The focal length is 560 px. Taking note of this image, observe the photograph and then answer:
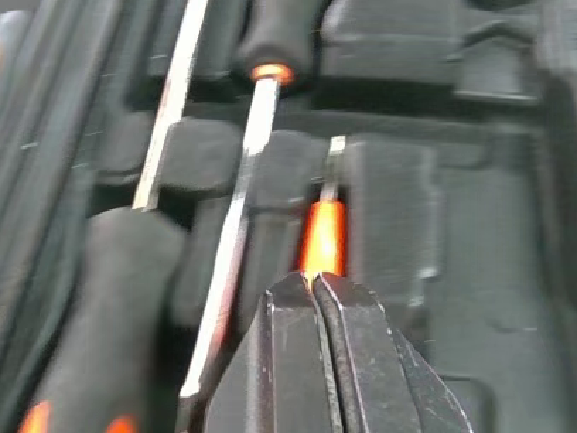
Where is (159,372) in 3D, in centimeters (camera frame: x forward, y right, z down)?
(11.5, -2.7, 3.3)

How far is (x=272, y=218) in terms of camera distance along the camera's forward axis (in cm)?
13.0

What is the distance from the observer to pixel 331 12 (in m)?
0.16

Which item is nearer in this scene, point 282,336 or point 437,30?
point 282,336

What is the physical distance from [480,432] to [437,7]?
0.11 meters

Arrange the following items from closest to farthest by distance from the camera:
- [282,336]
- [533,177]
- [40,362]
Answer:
[282,336]
[40,362]
[533,177]

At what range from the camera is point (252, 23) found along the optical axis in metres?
0.16

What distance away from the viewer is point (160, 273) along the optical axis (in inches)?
4.90

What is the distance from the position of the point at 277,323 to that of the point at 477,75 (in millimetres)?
98

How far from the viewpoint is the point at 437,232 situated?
12.4 cm

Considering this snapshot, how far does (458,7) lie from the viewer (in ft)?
0.51

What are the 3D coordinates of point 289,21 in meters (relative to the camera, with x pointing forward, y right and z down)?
(0.155, 0.000, -0.052)

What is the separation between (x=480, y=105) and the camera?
152 millimetres

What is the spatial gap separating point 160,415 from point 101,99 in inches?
3.21

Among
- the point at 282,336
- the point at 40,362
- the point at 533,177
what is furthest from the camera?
the point at 533,177

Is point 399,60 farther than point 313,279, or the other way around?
point 399,60

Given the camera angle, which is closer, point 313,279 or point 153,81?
point 313,279

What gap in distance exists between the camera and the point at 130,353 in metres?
0.11

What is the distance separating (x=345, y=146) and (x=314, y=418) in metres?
0.09

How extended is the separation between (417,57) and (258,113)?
0.04 metres

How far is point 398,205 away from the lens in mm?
127

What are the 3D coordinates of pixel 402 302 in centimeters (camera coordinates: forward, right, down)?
(11.6, 2.4, 1.8)
